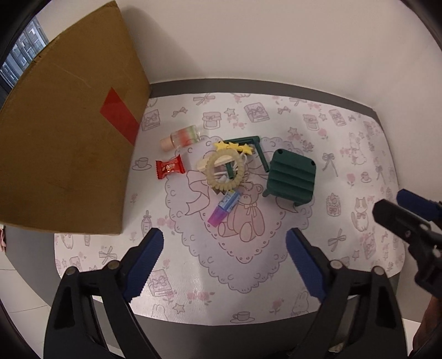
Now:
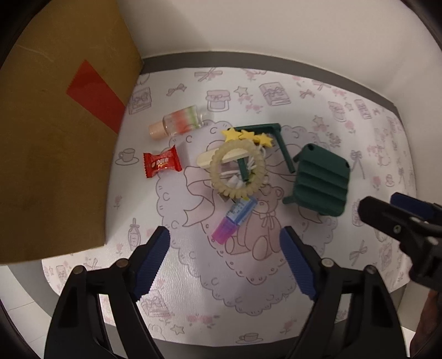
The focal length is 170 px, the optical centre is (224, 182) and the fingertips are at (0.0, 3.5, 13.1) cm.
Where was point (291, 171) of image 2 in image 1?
[266, 170]
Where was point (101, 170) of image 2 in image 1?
[121, 173]
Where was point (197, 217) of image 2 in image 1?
[196, 208]
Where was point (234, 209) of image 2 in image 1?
[223, 200]
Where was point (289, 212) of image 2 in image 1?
[268, 202]
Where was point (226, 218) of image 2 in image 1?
[218, 206]
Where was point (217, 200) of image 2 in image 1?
[211, 194]
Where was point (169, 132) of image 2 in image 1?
[175, 145]
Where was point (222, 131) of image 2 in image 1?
[214, 143]
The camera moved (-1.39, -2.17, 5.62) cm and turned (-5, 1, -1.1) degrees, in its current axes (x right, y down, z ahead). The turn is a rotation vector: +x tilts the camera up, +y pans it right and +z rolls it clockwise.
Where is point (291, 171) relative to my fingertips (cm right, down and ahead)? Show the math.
In image 1: (266, 170)
Lens distortion: too large to triangulate
Depth by eye ≈ 16.2 cm
Right of the camera ≈ 6.7 cm
Down from the camera ≈ -1.2 cm
From the fingertips = (right, down, depth) - fingertips = (6.7, -1.2, 16.2) - (0.0, 3.5, 13.1) = (6.7, -4.7, 3.1) cm
Between the fingers? no
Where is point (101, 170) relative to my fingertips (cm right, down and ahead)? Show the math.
In image 1: (121, 173)
Lens distortion: too large to triangulate
Depth by eye ≈ 15.7 cm
Right of the camera ≈ -14.1 cm
Down from the camera ≈ -1.4 cm
From the fingertips = (right, down, depth) - fingertips = (-14.1, -1.4, 15.7) - (0.0, 3.5, 13.1) = (-14.1, -4.9, 2.6) cm
Between the fingers? no
